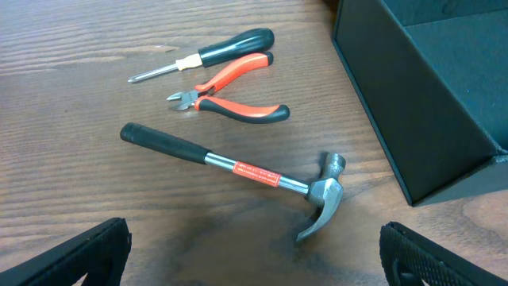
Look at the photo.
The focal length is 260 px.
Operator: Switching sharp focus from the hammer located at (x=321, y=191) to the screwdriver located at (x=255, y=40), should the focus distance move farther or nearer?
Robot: Farther.
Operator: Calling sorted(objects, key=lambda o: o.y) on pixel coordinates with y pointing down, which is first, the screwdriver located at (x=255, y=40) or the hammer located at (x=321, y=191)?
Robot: The screwdriver.
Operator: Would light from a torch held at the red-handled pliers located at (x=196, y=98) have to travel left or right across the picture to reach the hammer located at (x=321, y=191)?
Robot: Right.
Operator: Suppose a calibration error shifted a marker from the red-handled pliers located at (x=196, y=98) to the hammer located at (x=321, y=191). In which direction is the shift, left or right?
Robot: Right.
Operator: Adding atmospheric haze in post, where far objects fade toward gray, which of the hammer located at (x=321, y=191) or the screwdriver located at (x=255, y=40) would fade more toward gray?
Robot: The screwdriver.
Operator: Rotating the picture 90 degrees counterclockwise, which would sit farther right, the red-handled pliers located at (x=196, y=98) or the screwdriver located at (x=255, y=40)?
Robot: The red-handled pliers.
